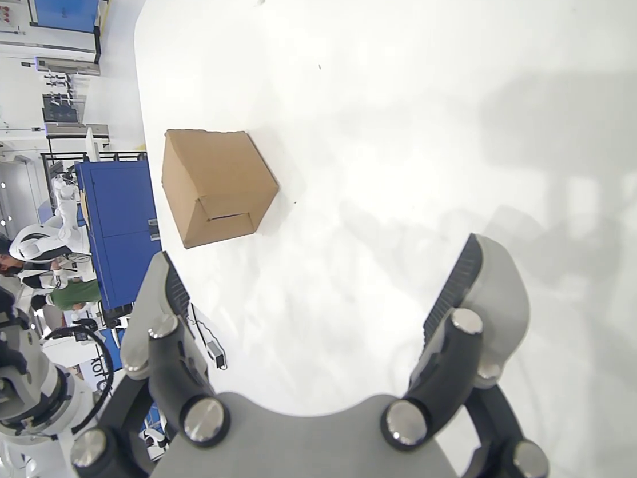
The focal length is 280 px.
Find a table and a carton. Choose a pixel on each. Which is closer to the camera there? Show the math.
Table: at (385, 60), depth ≈ 16.4 cm
Carton: at (217, 187), depth ≈ 22.9 cm
Comparison: 16.4 < 22.9
Closer: table
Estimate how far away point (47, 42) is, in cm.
382.9
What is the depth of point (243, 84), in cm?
28.5
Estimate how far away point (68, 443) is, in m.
0.254
